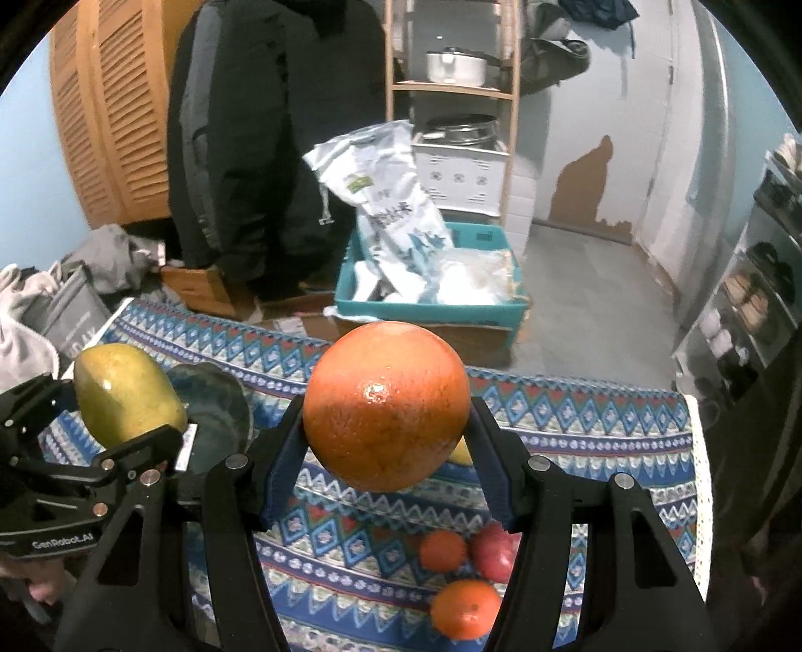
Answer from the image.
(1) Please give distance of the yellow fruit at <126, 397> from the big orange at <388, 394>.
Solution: Approximately 13.5 cm.
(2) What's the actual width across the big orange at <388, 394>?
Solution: Approximately 5.2 cm.
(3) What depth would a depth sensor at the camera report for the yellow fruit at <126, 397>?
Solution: Approximately 11.1 cm.
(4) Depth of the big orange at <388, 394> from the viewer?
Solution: Approximately 8.5 cm.
